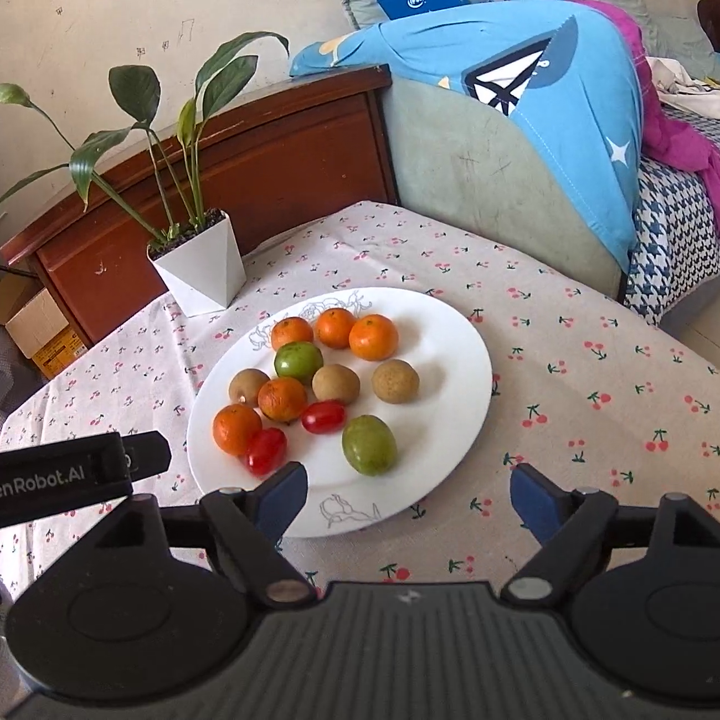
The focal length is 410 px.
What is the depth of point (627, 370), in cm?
23.5
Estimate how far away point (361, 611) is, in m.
0.05
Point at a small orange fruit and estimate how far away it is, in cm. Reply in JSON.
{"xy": [372, 336], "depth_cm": 26.2}
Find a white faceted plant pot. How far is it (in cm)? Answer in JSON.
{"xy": [202, 273], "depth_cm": 35.0}
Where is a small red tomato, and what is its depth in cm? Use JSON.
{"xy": [325, 416], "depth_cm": 23.1}
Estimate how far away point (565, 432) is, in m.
0.21
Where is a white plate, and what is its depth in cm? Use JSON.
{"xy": [436, 428], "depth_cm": 22.2}
